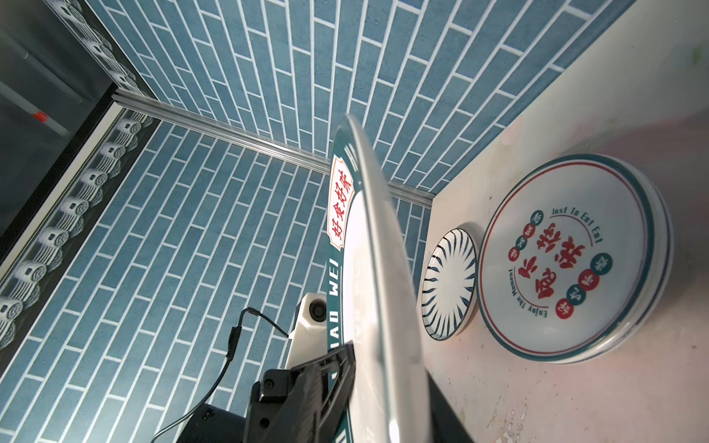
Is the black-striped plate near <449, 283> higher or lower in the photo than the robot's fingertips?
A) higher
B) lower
A) higher
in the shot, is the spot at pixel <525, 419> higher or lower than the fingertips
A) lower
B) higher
A) lower
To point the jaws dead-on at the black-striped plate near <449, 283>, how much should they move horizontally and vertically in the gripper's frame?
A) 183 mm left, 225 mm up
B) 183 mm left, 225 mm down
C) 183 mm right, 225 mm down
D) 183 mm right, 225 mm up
C) 183 mm right, 225 mm down
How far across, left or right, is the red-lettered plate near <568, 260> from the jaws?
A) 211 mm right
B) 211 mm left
A) 211 mm right
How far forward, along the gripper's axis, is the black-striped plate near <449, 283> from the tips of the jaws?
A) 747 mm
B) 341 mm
B) 341 mm
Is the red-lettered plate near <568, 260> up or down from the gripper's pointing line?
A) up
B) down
B) down
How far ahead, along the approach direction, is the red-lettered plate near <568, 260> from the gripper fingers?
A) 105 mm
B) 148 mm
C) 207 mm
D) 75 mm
B) 148 mm
